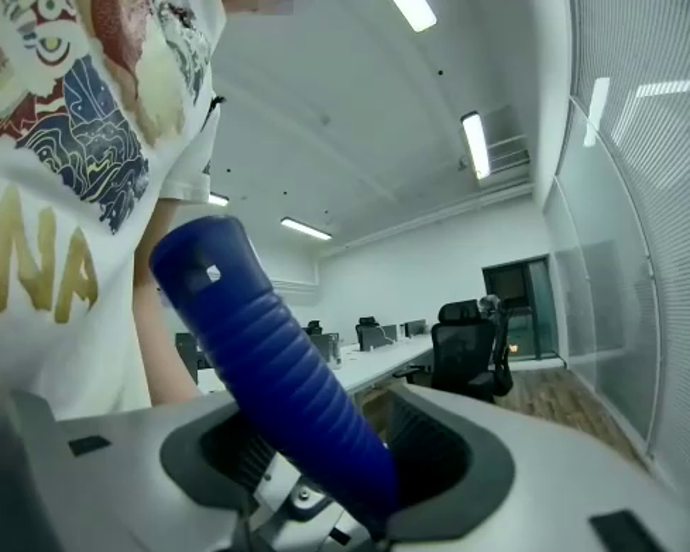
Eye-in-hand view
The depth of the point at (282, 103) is 2.16 m.
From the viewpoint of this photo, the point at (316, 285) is 6.03 m away.
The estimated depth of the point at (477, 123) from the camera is 1.80 m.
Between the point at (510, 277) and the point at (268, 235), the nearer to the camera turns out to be the point at (510, 277).
